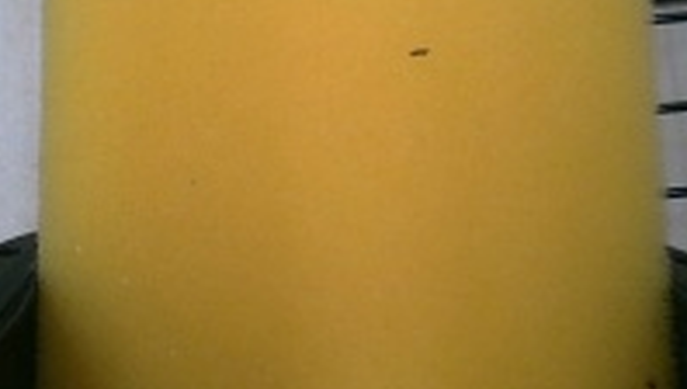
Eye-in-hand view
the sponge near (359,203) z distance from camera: 0.08 m.
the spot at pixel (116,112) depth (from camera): 0.08 m.
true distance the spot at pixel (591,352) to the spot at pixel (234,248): 0.04 m.
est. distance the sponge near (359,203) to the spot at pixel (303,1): 0.02 m.
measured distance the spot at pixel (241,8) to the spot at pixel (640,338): 0.05 m.
